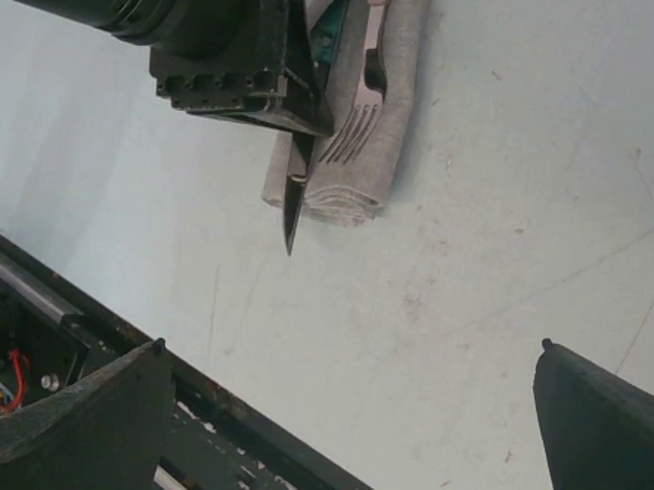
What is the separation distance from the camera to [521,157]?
0.343m

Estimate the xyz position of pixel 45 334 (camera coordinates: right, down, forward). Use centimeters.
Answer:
(-22.7, 7.2, 52.0)

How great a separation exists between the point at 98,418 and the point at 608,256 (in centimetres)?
27.4

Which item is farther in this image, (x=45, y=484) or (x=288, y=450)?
(x=288, y=450)

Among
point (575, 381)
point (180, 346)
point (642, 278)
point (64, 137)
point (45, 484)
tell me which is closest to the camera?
point (45, 484)

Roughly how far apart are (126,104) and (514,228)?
13.07 inches

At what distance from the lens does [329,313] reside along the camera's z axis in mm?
392

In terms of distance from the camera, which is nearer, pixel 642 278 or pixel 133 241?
pixel 642 278

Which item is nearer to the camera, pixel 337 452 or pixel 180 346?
pixel 337 452

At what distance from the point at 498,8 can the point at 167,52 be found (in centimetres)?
18.5

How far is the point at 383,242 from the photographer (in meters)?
0.380

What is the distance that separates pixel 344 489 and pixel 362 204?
16.9cm

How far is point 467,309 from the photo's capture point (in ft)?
1.136

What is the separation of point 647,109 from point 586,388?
0.248 meters

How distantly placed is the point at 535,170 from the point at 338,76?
0.134m

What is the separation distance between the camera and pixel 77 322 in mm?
510

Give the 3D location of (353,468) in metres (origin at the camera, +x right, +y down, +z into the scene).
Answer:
(0.016, 0.132, 0.368)

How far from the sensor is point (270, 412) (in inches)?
15.91

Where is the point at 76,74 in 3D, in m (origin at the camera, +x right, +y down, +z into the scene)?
(-0.212, -0.144, 0.559)

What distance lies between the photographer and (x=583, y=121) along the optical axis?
1.078 feet

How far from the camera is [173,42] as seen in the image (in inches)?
12.08

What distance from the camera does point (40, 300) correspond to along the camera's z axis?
0.535 meters

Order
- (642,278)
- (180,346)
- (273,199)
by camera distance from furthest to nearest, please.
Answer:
(180,346)
(273,199)
(642,278)
